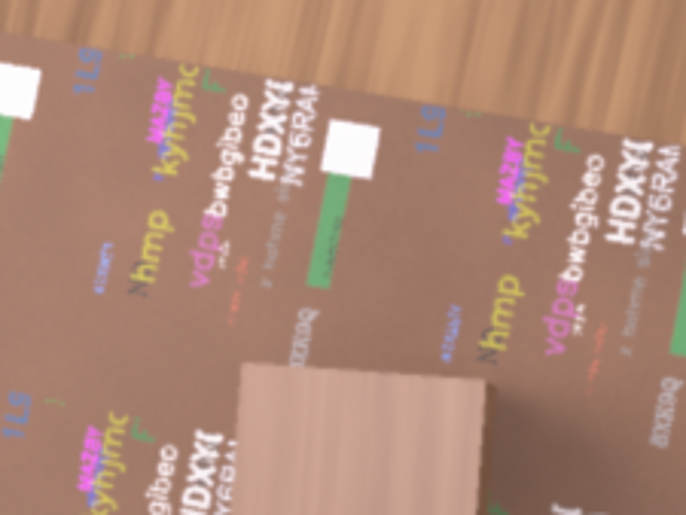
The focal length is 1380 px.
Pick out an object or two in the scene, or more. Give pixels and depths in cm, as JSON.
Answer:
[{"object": "block", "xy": [361, 495], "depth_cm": 15.8}, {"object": "book", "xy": [44, 464], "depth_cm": 19.5}]

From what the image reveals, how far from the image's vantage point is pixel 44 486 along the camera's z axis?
0.19 m

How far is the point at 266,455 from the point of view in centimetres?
16.1

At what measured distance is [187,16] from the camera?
23.6 cm

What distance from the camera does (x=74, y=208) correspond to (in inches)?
7.81
